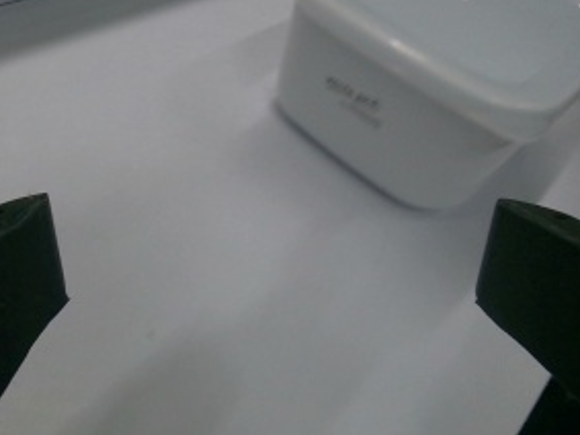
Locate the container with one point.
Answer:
(439,78)
